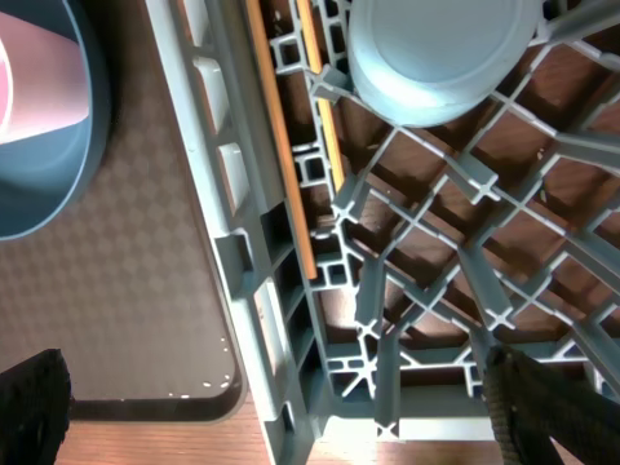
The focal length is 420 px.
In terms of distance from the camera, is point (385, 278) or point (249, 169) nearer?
point (249, 169)

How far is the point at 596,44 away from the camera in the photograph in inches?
8.51

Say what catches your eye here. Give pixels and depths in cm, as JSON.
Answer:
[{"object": "blue cup", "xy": [446, 52], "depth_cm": 13.7}]

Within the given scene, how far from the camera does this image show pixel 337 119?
254 mm

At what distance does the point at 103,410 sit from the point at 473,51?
387 millimetres

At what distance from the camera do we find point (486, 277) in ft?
0.68

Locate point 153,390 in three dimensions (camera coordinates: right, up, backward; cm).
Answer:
(-13.2, -13.3, -34.1)

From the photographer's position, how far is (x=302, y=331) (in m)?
0.27

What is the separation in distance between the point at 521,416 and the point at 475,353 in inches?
6.98

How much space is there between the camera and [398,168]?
0.26 metres

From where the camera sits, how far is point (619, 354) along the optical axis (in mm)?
226

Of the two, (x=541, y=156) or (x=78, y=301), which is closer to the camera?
(x=541, y=156)

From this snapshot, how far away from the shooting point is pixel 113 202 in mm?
298

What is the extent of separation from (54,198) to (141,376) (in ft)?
0.53

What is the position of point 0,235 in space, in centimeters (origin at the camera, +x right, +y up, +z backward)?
(-21.3, -0.2, -26.7)

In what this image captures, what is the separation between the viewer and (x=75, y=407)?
1.197 ft

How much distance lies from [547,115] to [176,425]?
34.0 centimetres
